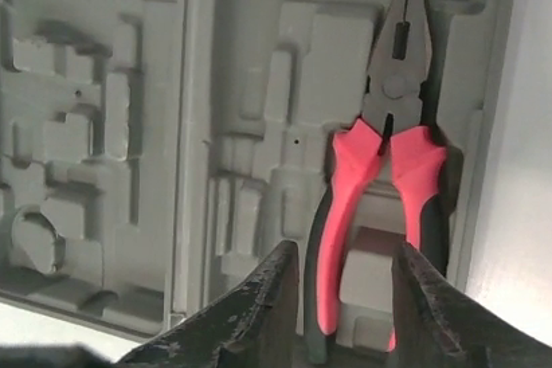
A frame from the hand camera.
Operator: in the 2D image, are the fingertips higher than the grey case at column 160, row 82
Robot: Nope.
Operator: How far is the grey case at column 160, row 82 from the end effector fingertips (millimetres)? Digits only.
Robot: 145
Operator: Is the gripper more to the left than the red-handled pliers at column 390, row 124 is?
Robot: Yep.
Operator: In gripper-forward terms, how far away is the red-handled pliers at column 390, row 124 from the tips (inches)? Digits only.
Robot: 2.7
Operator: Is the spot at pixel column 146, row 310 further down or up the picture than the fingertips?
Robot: Down.
